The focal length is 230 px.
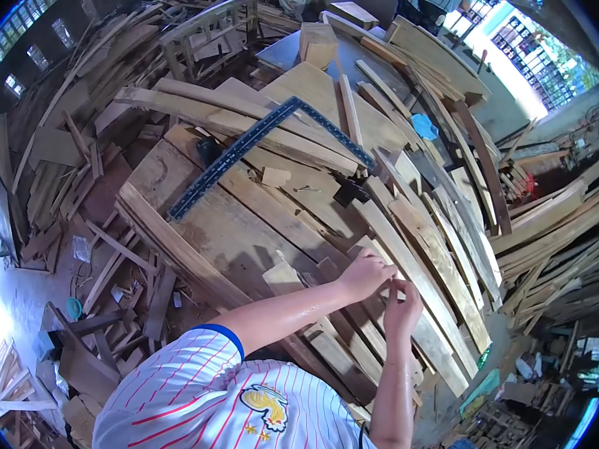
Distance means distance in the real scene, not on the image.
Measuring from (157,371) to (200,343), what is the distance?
0.267 feet

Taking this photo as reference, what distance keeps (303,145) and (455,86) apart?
900mm

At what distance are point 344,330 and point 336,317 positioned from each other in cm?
4.0

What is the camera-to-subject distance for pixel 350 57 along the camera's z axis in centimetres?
76.0

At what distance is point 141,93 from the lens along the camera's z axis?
519mm

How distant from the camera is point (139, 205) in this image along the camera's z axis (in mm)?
466

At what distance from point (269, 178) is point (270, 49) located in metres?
0.597

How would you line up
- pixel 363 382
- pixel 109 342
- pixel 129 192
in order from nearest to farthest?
pixel 363 382 → pixel 129 192 → pixel 109 342

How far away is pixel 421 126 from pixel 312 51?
485 mm

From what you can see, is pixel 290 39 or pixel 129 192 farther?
pixel 290 39

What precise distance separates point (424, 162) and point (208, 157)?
2.321 ft

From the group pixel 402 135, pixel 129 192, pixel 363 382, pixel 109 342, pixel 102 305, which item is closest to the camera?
pixel 363 382

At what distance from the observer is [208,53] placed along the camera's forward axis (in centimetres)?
137.7

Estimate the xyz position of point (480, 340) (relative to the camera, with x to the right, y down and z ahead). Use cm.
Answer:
(60.4, 37.9, 51.5)

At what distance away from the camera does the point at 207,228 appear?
507 mm

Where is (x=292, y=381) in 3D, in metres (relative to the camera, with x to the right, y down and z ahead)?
(-0.010, 0.249, 0.307)

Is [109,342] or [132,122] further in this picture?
[132,122]

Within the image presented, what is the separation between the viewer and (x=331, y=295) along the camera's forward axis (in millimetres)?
417

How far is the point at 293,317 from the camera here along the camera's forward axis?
371mm

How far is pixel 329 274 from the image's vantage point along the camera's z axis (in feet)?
1.626

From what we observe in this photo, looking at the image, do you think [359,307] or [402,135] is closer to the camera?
[359,307]

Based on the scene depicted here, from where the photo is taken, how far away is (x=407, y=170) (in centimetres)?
62.1

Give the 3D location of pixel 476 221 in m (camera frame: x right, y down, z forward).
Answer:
(0.582, -0.013, 0.595)
